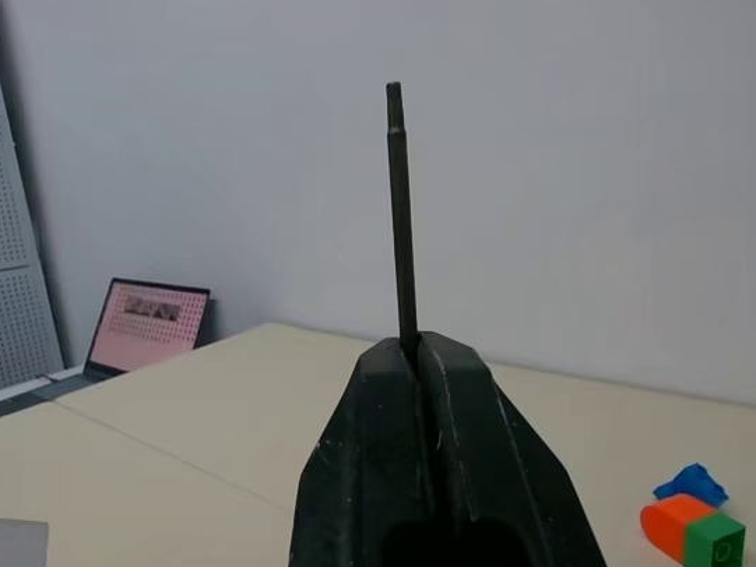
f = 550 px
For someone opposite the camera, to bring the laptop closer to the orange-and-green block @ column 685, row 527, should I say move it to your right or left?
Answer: Left
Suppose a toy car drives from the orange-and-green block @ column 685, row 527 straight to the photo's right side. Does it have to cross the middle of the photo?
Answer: No
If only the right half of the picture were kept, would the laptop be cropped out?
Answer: Yes
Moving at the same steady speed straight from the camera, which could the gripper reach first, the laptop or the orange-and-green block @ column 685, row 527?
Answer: The orange-and-green block
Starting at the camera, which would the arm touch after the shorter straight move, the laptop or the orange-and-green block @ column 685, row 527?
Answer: The orange-and-green block
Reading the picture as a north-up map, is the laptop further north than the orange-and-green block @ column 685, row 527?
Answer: Yes
